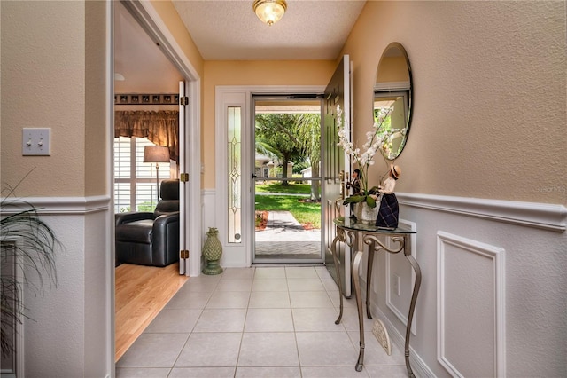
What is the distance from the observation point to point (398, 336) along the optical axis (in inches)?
66.3

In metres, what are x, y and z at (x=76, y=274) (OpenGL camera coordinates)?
(-0.89, -0.37, -1.18)

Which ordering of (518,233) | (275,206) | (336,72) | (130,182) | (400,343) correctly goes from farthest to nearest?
(275,206), (130,182), (336,72), (400,343), (518,233)

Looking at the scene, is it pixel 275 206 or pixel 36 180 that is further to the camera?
pixel 275 206

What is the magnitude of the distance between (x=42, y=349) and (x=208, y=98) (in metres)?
2.80

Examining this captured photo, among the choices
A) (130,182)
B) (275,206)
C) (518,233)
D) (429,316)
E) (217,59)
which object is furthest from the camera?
(275,206)

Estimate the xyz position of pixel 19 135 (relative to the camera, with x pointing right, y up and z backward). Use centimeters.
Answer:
(-112, 23, -117)

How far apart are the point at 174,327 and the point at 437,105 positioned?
211 cm

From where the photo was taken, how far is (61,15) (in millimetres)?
1167

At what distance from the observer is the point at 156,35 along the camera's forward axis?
204 cm

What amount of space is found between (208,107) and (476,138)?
2920 mm

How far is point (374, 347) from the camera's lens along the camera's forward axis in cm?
167

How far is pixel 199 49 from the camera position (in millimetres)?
3102

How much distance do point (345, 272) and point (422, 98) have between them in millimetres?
1569

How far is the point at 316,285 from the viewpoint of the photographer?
2732 millimetres

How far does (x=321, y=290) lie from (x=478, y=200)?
1867 mm

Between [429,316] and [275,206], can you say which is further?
[275,206]

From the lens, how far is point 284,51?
3150 mm

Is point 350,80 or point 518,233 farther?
point 350,80

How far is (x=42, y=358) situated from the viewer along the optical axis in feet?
3.86

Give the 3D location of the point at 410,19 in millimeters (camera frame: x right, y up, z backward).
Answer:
(717, 957, -1547)

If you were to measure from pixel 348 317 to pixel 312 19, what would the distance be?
2.60 metres

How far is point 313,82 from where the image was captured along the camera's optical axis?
338cm
